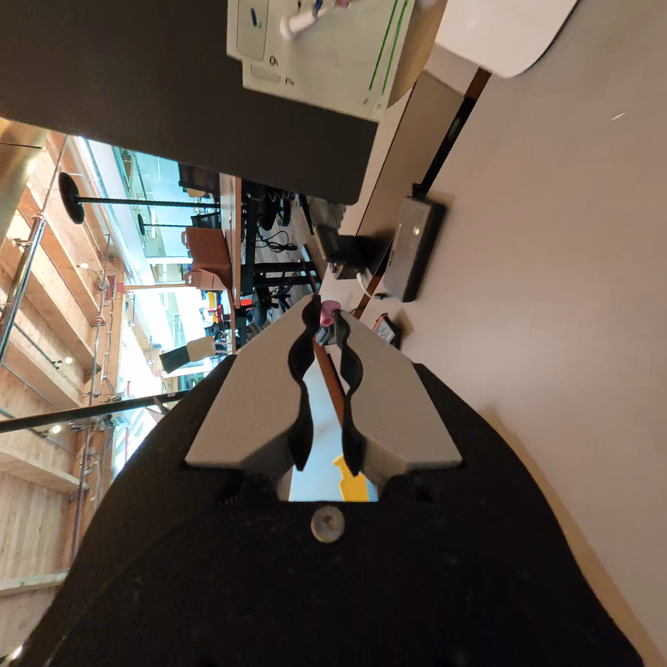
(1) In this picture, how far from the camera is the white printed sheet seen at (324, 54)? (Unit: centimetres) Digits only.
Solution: 18
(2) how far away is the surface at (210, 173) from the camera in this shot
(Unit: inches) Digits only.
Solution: 84
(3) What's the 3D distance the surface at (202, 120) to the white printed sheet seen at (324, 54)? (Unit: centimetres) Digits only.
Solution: 10
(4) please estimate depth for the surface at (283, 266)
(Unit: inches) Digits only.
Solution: 98
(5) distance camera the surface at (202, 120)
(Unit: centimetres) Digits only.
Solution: 21
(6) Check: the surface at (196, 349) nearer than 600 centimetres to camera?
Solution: Yes.
